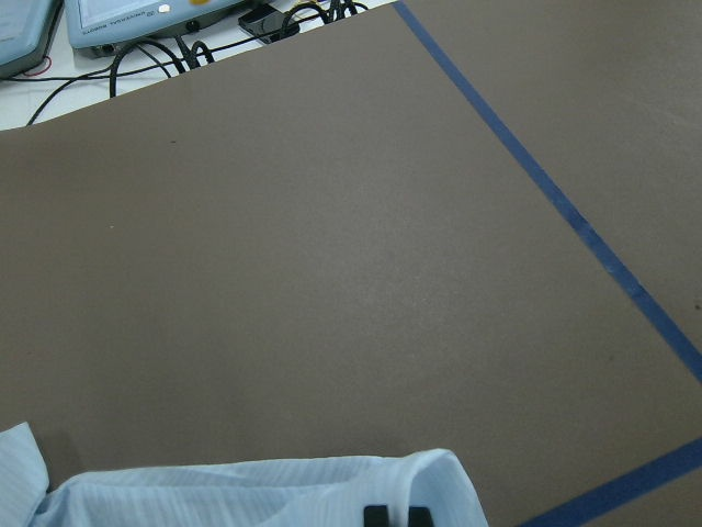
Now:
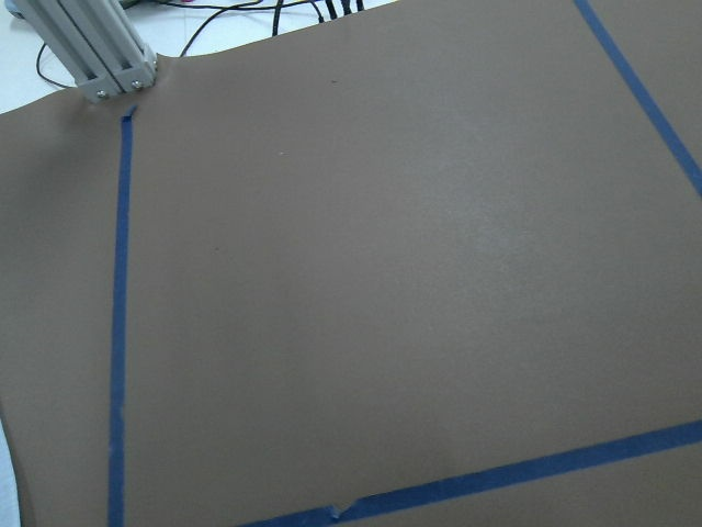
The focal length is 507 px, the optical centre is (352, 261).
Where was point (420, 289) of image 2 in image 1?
[276, 369]
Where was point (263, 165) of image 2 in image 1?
[89, 243]
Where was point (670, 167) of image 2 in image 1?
[534, 195]
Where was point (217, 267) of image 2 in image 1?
[27, 376]
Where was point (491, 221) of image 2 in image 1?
[353, 277]
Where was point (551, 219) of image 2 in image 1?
[417, 266]
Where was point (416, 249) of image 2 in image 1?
[269, 321]
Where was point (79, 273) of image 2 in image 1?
out of view
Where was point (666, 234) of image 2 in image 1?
[539, 268]
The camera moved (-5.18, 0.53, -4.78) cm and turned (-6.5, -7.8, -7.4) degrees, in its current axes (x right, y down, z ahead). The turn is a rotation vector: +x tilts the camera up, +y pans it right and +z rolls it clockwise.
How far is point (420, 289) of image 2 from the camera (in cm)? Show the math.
In image 1: (276, 369)
Lens distortion: small
With the camera's turn undone = (276, 369) rotated by (6.5, 7.8, 7.4) degrees = (337, 303)
Shift in x = 337 - 420 = -83 px
Pixels from centre = 337 - 352 = -15 px
Depth = (focal length × move right - pixels from centre × move ahead) / shift = (507 × (-5.18) - (-15) × (-4.78)) / (-83) = (-2626.26 - 71.7) / (-83) = -2697.96 / (-83) = 32.5 cm
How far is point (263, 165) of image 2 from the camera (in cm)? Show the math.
In image 1: (89, 243)
Lens distortion: small
With the camera's turn undone = (89, 243) rotated by (6.5, 7.8, 7.4) degrees = (176, 160)
Shift in x = 176 - 263 = -87 px
Pixels from centre = 176 - 352 = -176 px
Depth = (focal length × move right - pixels from centre × move ahead) / shift = (507 × (-5.18) - (-176) × (-4.78)) / (-87) = (-2626.26 - 841.28) / (-87) = -3467.54 / (-87) = 39.9 cm
